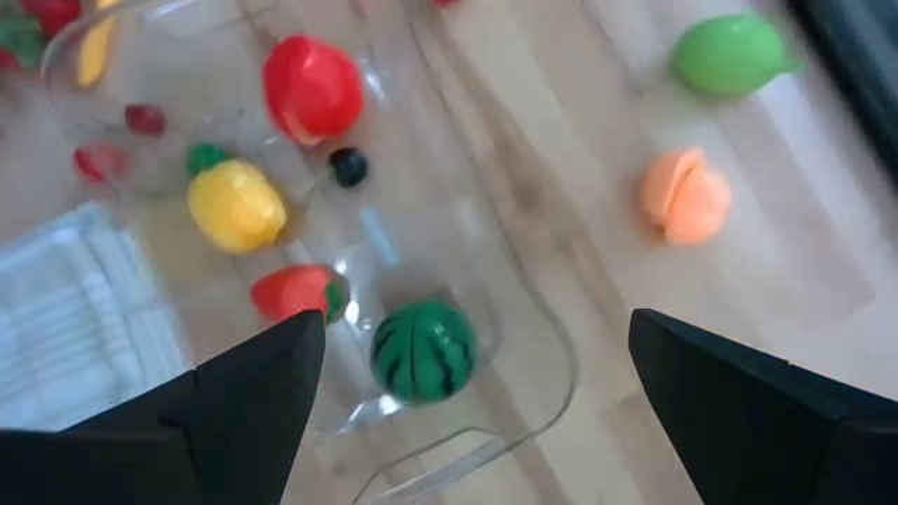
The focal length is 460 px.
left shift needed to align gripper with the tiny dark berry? yes
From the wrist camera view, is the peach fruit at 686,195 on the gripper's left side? no
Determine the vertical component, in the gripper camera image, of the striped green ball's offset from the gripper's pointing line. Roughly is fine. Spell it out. eight centimetres down
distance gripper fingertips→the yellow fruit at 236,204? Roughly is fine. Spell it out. twenty-one centimetres
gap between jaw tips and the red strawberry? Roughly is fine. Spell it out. eighteen centimetres
